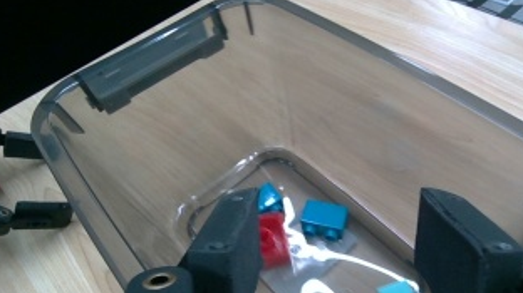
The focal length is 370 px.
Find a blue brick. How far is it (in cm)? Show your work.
Location: (324, 220)
Edges: (302, 214), (346, 225)
Size in the image = √((346 - 302)² + (225 - 214)²) = 45 px
Actual size ≈ 3.3 cm
Depth = focal length · actual size / size in the image = 370 · 3.3 / 45 = 27.1 cm
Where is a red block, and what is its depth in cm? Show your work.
Location: (274, 240)
Edges: (269, 212), (277, 265)
Size in the image = √((277 - 269)² + (265 - 212)²) = 54 px
Actual size ≈ 3.8 cm
Depth = focal length · actual size / size in the image = 370 · 3.8 / 54 = 26.0 cm
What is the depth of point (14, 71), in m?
0.543
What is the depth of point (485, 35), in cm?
39.7
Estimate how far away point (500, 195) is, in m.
0.177
